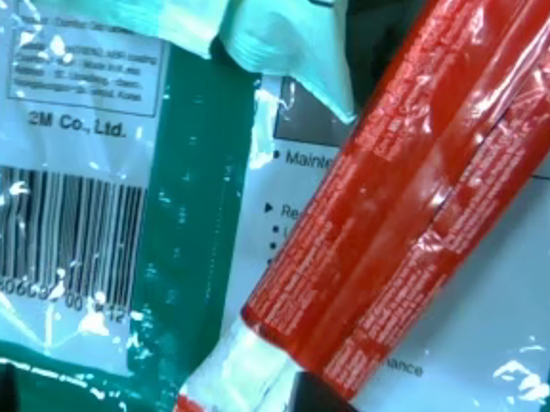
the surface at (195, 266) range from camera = 5 in
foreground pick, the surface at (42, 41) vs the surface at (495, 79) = the surface at (495, 79)
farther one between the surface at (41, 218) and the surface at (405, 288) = the surface at (41, 218)
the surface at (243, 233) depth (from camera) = 5 in
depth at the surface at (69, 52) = 5 in
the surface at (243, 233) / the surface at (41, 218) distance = 2 in
